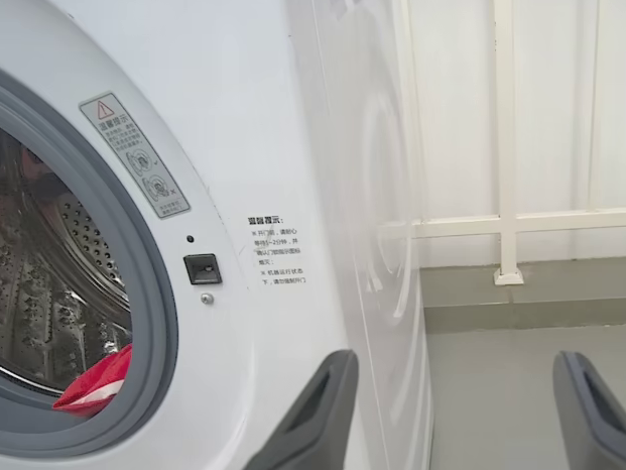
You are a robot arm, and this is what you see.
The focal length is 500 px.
[request] Need depth of the point at (357, 53) from the camera. I need it in mm. Just the number.
[reply] 428
[request] distance camera the point at (101, 447)
I need it in mm. Just the number.
[reply] 451
[request] Which one is closer up, the point at (151, 154) or the point at (460, 14)?
[reply] point at (151, 154)
[request] Depth to the point at (548, 192), please. I need it in mm. Just the number.
[reply] 1093
